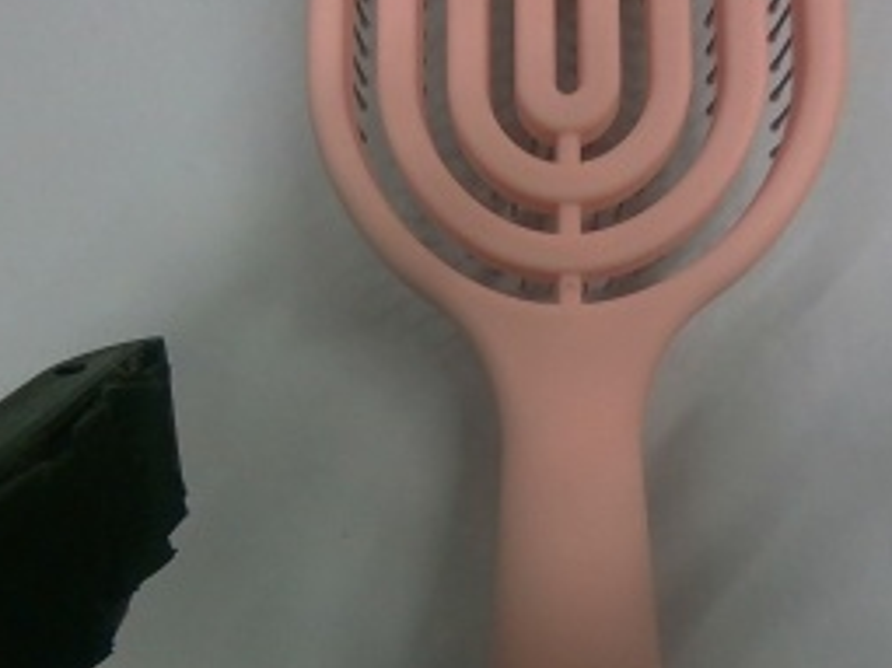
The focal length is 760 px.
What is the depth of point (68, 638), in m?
0.069
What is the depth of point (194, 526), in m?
0.135
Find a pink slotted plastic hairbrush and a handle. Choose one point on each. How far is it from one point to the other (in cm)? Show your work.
Pink slotted plastic hairbrush: at (547, 120), depth ≈ 10.4 cm
Handle: at (575, 662), depth ≈ 9.7 cm
Difference in the image plane ≈ 7.2 cm
Depth difference = 10.4 - 9.7 = 0.7 cm
Distance = sqrt(difference in the image plane^2 + depth difference^2) = sqrt(7.2^2 + 0.7^2) = 7.2 cm
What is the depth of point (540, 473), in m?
0.104
